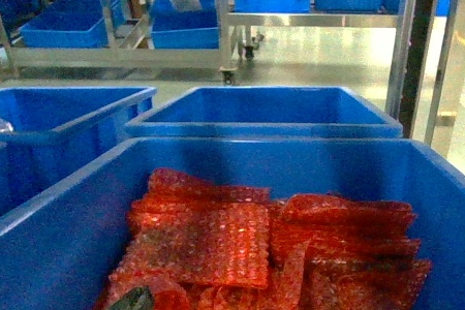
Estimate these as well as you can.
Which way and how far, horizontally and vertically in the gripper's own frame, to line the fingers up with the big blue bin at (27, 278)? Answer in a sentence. Move 183 mm to the left and 113 mm down.
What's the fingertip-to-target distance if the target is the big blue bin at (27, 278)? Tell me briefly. 255 mm.
